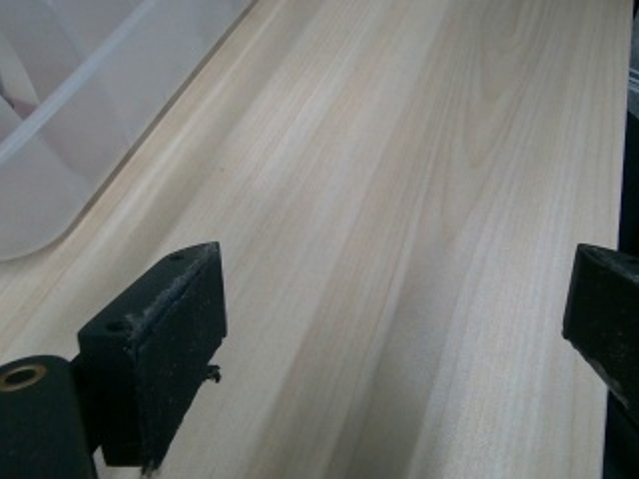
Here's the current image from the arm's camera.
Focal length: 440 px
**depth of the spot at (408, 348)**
about 14.7 centimeters

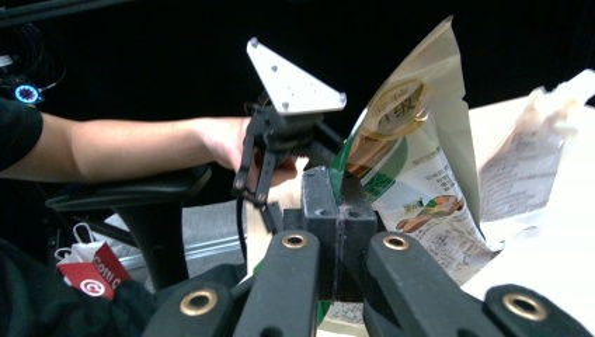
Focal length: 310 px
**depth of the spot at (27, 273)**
about 28.4 centimeters

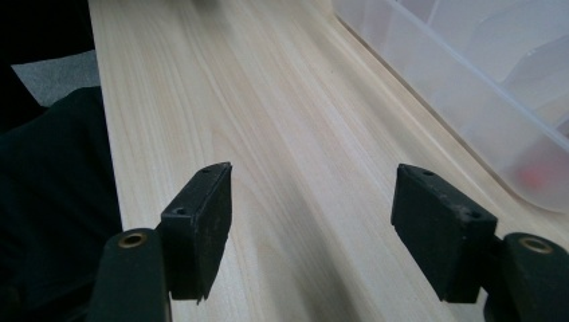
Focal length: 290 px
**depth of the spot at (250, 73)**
about 21.9 centimeters

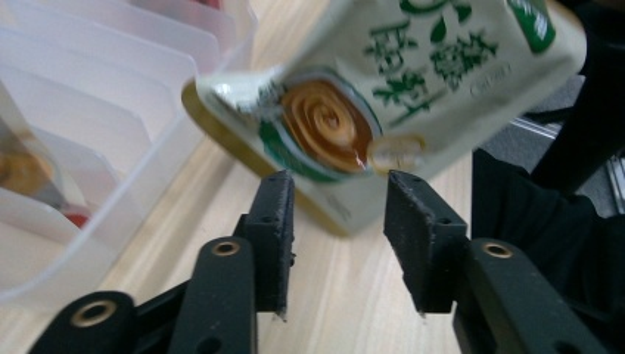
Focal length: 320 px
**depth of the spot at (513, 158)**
about 117.7 centimeters

